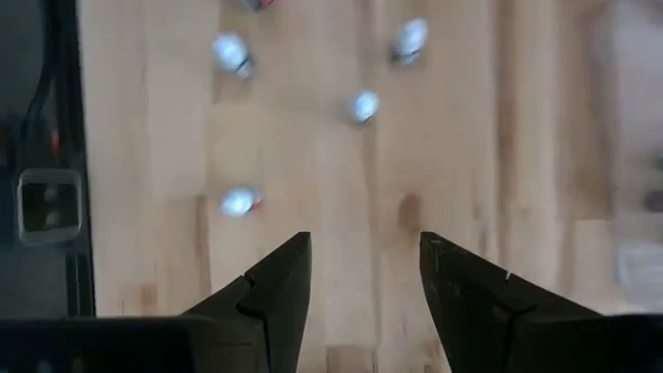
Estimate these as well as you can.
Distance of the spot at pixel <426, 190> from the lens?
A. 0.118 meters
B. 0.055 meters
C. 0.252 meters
C. 0.252 meters
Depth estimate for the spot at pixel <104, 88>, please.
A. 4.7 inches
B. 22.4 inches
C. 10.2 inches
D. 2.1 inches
C. 10.2 inches
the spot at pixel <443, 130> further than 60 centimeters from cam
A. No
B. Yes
A. No
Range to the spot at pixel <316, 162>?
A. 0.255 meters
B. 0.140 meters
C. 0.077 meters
A. 0.255 meters
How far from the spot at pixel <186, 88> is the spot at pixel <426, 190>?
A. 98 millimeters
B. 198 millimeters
B. 198 millimeters
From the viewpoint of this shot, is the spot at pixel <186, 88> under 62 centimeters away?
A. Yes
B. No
A. Yes
